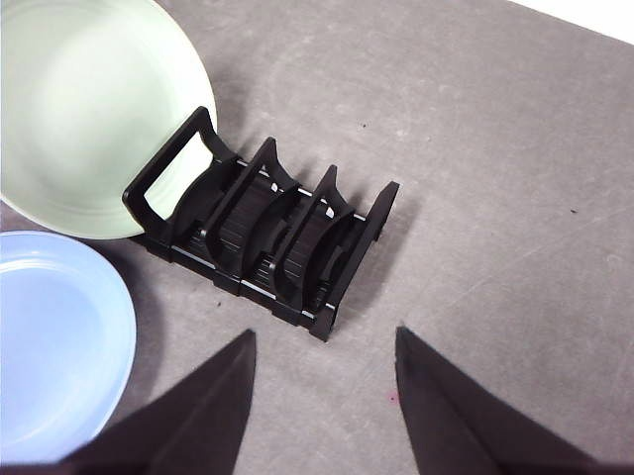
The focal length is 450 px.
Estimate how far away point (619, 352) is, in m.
0.377
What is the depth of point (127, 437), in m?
0.073
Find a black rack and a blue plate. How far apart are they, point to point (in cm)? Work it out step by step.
Black rack: at (309, 246), depth: about 38.3 cm
Blue plate: at (69, 327), depth: about 34.8 cm
Offset in the image plane: about 19.4 cm
Depth offset = 38.3 - 34.8 = 3.5 cm
Total distance = sqrt(offset in the image plane^2 + depth offset^2) = sqrt(19.4^2 + 3.5^2) = 19.7 cm
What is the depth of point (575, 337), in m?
0.381
